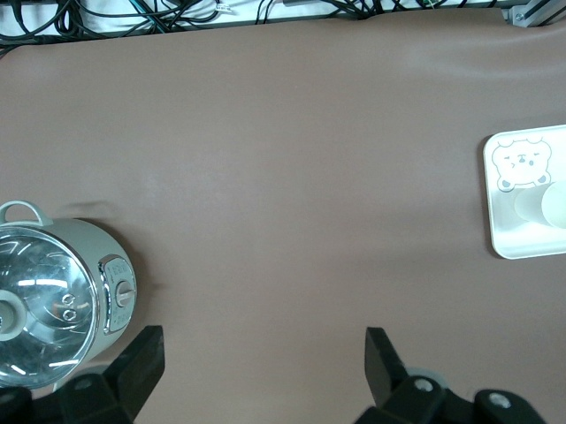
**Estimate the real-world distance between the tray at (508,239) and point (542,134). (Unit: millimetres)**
191

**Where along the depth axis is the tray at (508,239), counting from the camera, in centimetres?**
59.6

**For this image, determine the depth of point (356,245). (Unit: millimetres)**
609

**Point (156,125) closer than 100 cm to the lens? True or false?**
true

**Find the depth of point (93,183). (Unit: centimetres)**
61.7

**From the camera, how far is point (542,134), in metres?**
0.590

